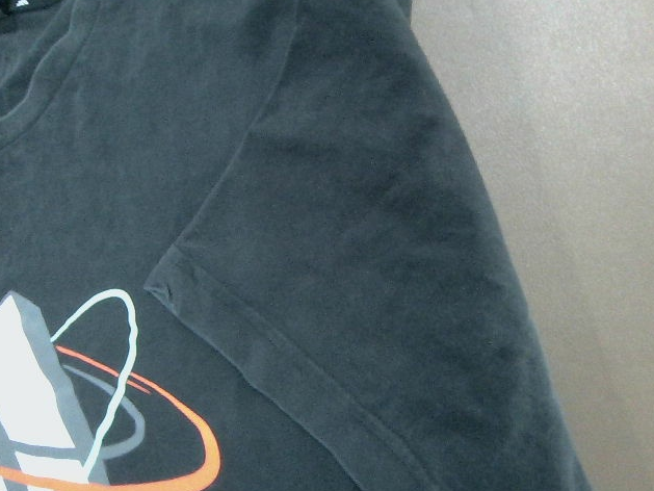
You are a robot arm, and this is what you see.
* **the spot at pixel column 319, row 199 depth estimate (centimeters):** 19
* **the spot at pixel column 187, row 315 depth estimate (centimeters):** 21
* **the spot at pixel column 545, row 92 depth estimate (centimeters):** 18
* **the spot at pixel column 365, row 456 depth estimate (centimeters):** 18
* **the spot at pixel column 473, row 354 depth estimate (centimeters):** 16
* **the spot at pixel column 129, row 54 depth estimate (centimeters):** 24
